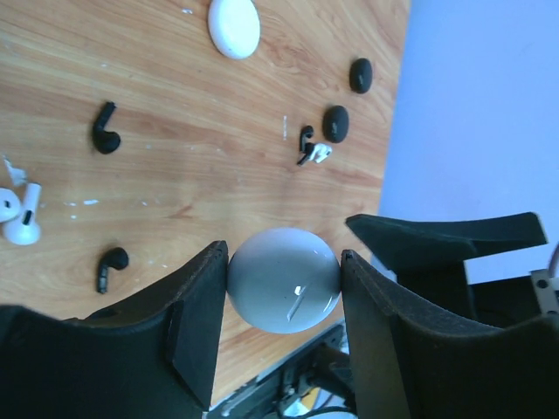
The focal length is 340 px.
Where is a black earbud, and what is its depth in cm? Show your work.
Location: (106, 141)
Edges: (102, 109), (108, 153)
Size in the image = √((108 - 102)² + (153 - 109)²) = 44 px
Physical size ≈ 2.7 cm
Distance from the camera = focal length × physical size / size in the image = 340 × 2.7 / 44 = 20.9 cm
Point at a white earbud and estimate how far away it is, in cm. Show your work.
Location: (10, 204)
Edges: (10, 190), (10, 219)
Size in the image = 219 - 190 = 29 px
Physical size ≈ 1.5 cm
Distance from the camera = focal length × physical size / size in the image = 340 × 1.5 / 29 = 17.6 cm
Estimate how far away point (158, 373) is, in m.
0.071
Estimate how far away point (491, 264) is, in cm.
66.9
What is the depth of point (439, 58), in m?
0.718
